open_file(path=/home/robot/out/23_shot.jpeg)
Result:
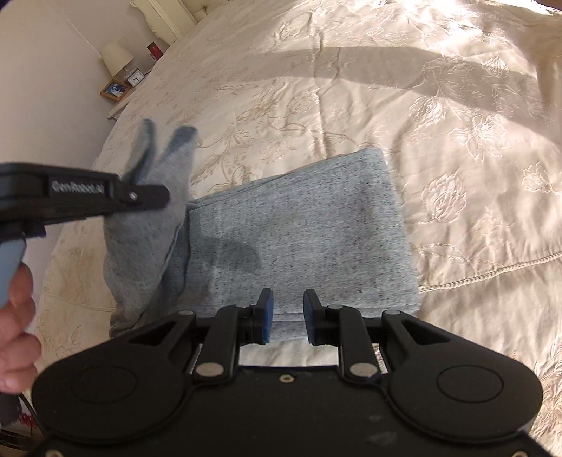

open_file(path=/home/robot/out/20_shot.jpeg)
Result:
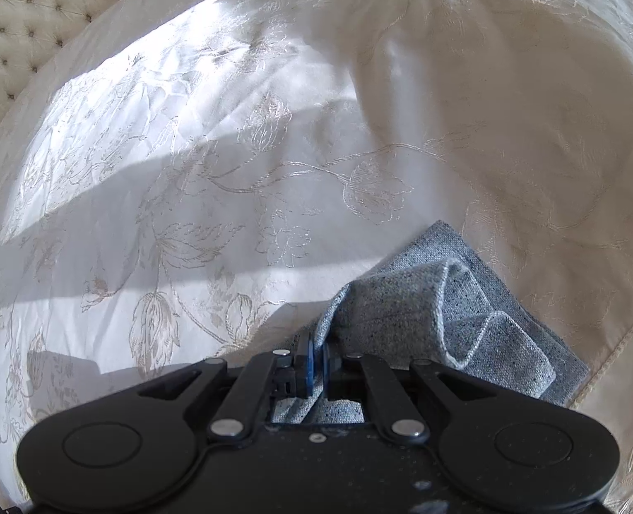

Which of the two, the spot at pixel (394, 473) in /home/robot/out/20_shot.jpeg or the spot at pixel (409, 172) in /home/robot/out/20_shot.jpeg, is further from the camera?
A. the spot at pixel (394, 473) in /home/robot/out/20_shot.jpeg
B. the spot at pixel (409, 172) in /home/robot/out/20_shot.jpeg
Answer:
B
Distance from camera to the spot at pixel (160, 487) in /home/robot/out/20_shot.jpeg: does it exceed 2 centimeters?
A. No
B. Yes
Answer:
B
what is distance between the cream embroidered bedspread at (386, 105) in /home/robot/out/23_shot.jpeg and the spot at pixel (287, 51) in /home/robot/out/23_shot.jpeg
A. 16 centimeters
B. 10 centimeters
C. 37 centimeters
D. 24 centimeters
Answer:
C
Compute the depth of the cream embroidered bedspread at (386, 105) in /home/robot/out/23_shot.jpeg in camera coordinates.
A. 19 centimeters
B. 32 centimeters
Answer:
B
